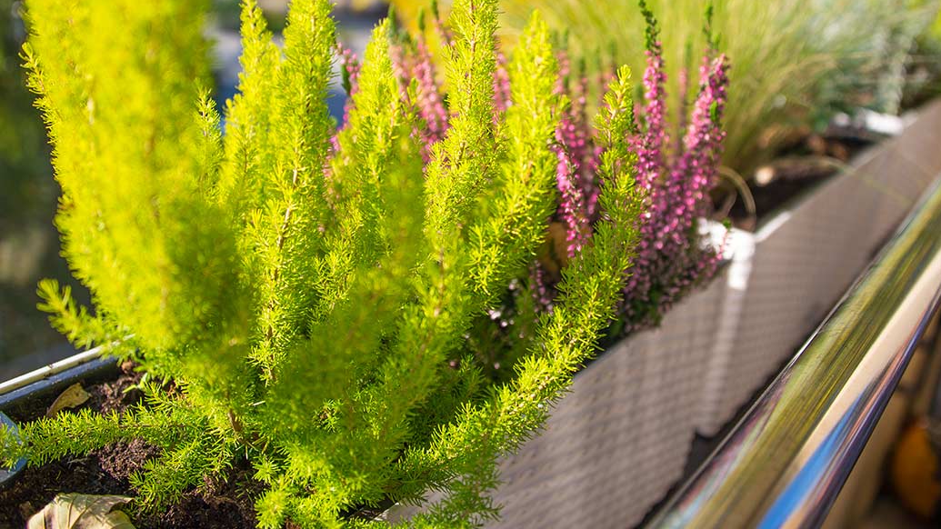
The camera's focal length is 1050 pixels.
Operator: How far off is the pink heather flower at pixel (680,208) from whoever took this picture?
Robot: I'd estimate 743 mm.
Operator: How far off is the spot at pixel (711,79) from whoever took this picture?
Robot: I'd estimate 723 mm.
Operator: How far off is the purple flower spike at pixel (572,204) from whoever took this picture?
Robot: I'd estimate 636 mm.
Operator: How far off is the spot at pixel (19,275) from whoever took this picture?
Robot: I'd estimate 1954 mm.
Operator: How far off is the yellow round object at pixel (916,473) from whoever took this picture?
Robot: I'd estimate 1391 mm.
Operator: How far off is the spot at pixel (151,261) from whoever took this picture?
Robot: I'd estimate 457 mm.
